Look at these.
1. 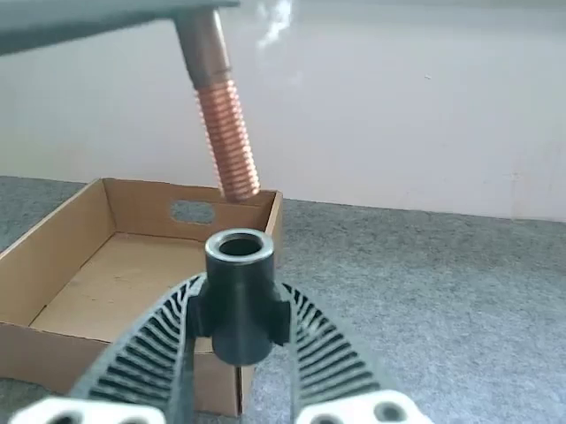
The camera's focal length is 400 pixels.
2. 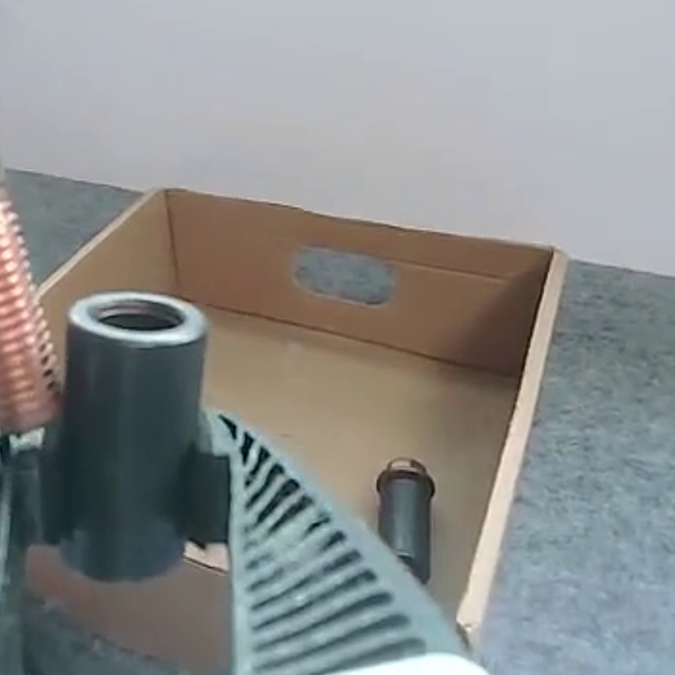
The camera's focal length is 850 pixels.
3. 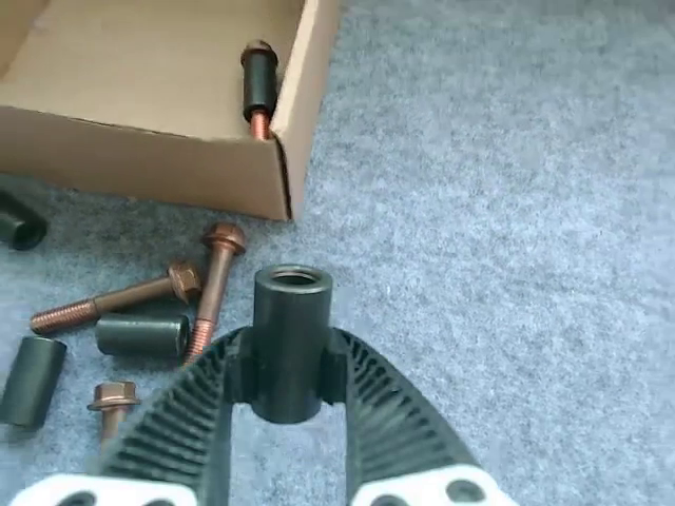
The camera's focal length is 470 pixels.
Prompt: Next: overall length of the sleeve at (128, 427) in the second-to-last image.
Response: 4.0 cm

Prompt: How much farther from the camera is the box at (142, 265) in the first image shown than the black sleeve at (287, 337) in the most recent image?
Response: 26.1 cm

